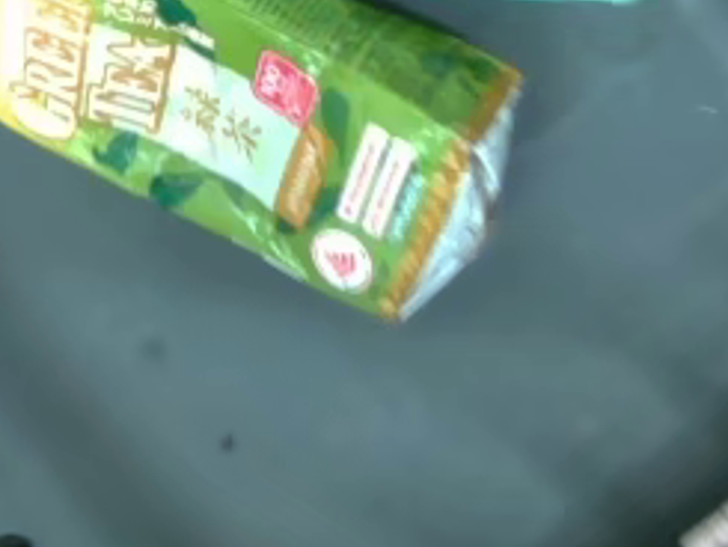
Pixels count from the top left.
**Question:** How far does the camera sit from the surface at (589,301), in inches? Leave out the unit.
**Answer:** 9.9

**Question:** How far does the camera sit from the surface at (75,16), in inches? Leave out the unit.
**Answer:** 8.0

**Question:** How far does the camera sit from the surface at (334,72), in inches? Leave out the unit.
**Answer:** 7.7

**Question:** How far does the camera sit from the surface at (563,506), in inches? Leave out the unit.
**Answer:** 10.0

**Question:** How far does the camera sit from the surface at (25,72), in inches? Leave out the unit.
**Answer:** 8.6

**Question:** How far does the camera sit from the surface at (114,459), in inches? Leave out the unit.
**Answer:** 10.2

